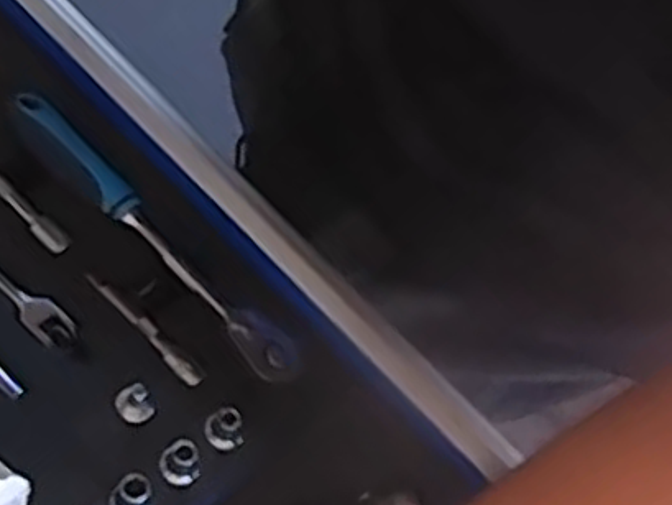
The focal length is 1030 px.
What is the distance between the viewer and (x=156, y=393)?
1.406ft

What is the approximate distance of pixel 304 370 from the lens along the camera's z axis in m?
0.45

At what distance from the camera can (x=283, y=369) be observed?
45.0 centimetres

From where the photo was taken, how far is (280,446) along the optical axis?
0.45 meters

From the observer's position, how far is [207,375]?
1.440 ft

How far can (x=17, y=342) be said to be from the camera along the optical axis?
42.9 centimetres

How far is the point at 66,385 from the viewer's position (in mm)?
426

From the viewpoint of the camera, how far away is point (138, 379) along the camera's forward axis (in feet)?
1.42

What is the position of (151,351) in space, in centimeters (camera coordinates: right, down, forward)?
(-8.1, 4.3, 44.1)

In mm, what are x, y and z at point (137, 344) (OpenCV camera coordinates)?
(-88, 40, 443)

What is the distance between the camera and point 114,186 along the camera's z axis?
46.8cm

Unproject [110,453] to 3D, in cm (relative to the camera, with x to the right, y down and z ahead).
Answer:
(-9.2, 8.1, 41.0)
